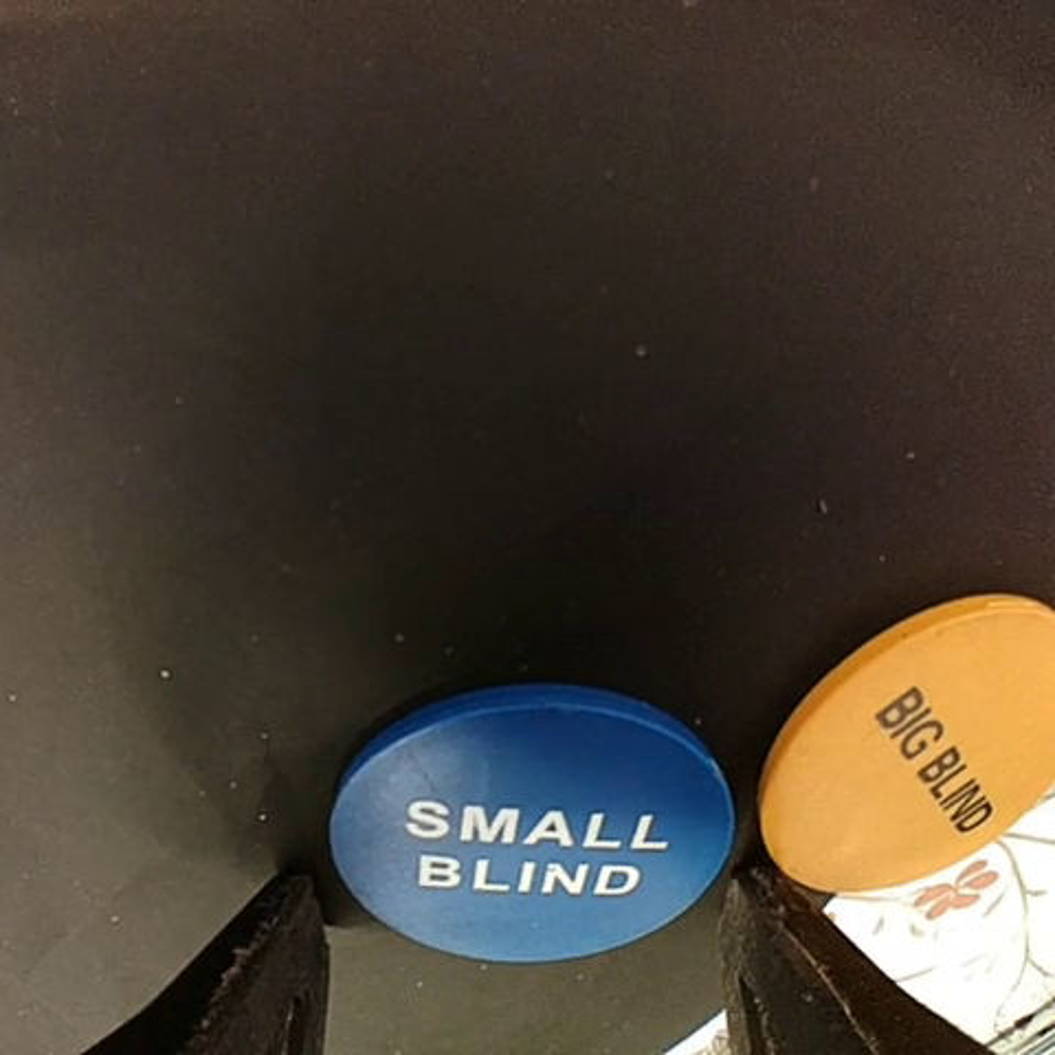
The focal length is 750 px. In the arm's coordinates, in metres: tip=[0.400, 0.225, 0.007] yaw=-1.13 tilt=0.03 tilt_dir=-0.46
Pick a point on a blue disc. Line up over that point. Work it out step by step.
Blue disc: pixel (522, 823)
Where the gripper would land: (523, 907)
Gap right in the picture ≈ 0.000 m
Gap up in the picture ≈ 0.024 m
Picture right, in the arm's axes = (cos(yaw), sin(yaw)) = (cos(-1.13), sin(-1.13)) = (0.427, -0.904)
Picture up, in the arm's axes = (-sin(yaw), cos(yaw)) = (0.904, 0.427)
Move = gap right · picture right + gap up · picture up = 0.000 · (0.427, -0.904) + 0.024 · (0.904, 0.427) = (0.022, 0.010) m
Target = tip + move = (0.400, 0.225) + (0.022, 0.010) = (0.422, 0.235) m
Length of the move = √(0.022² + 0.010²) = 0.024 m
Lined up to begin with (within 0.02 m)? 0.024 ≥ 0.02, so no
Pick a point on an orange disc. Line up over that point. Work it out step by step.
Orange disc: pixel (941, 730)
Where the gripper would land: (523, 907)
Gap right in the picture ≈ 0.050 m
Gap up in the picture ≈ 0.032 m
Picture right, in the arm's axes = (cos(yaw), sin(yaw)) = (cos(-1.13), sin(-1.13)) = (0.427, -0.904)
Picture up, in the arm's axes = (-sin(yaw), cos(yaw)) = (0.904, 0.427)
Move = gap right · picture right + gap up · picture up = 0.050 · (0.427, -0.904) + 0.032 · (0.904, 0.427) = (0.050, -0.032) m
Target = tip + move = (0.400, 0.225) + (0.050, -0.032) = (0.450, 0.193) m
Length of the move = √(0.050² + (-0.032)²) = 0.059 m
Lined up to begin with (within 0.02 m)? 0.059 ≥ 0.02, so no
